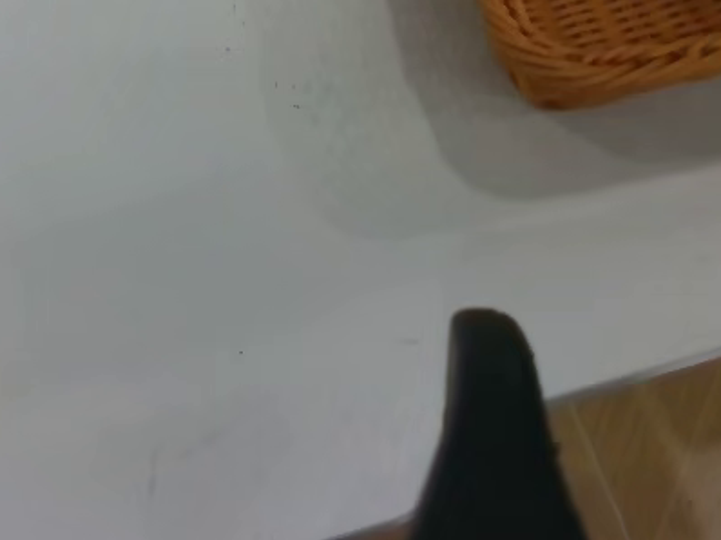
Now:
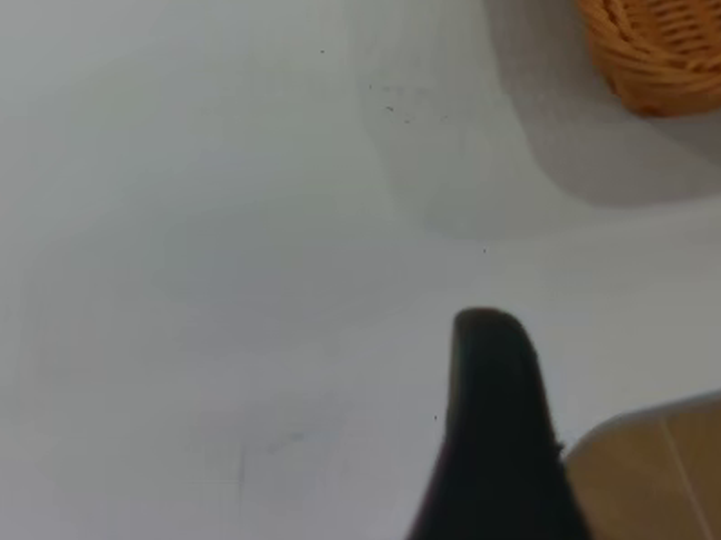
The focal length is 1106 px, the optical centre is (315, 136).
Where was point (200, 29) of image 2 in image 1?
[101, 30]
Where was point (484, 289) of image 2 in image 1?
[394, 285]
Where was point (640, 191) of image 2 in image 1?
[543, 183]
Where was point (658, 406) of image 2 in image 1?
[565, 395]
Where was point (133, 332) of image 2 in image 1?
[37, 342]
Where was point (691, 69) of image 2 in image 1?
[588, 63]
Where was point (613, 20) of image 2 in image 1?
[513, 16]
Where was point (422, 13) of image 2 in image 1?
[327, 10]
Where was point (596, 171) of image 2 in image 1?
[501, 164]
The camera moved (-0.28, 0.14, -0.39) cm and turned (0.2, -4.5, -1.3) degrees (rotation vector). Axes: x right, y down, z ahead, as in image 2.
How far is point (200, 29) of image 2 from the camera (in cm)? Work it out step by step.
In image 1: (101, 30)
Lens distortion: small
Without the rotation = (101, 30) rotated by (-0.2, 4.5, 1.3) degrees = (192, 31)
Parallax in x = 192 - 200 = -8 px, too small to triangulate
Depth by eye ~ 50.5 cm
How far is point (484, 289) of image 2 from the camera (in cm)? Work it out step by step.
In image 1: (394, 285)
Lens distortion: small
Without the rotation = (394, 285) rotated by (-0.2, 4.5, 1.3) degrees = (479, 293)
Parallax in x = 479 - 484 = -5 px, too small to triangulate
Depth by eye ~ 44.3 cm
